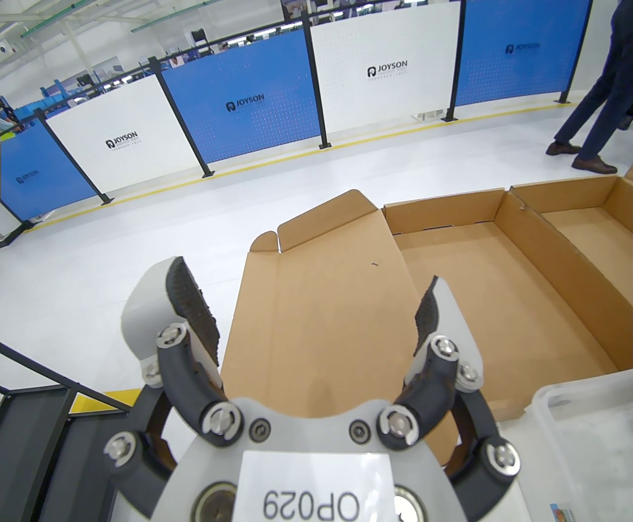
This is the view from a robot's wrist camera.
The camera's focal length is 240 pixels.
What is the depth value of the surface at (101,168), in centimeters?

Roughly 215.2cm.

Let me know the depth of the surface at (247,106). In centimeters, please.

About 204.1cm from the camera.

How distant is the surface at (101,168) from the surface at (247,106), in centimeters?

Roughly 152.9cm in a straight line.

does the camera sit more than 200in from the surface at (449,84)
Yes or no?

No.

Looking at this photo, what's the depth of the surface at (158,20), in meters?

Estimated at 3.150m.

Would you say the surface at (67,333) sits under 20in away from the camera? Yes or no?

No.

